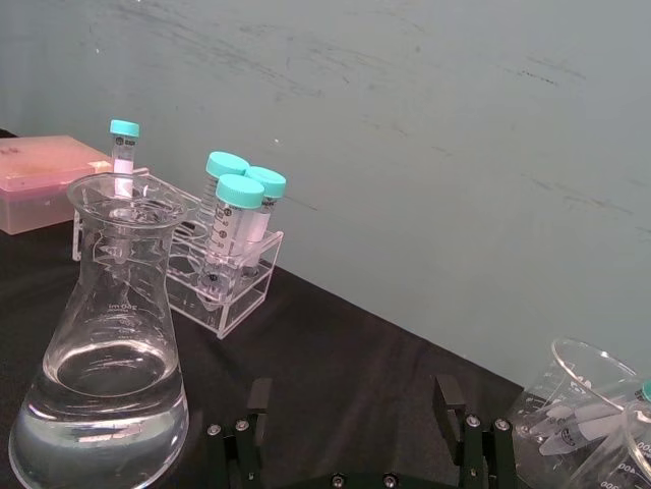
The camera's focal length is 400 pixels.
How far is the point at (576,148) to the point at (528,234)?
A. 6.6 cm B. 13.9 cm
B
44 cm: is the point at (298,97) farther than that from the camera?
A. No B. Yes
B
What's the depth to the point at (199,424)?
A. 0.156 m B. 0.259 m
B
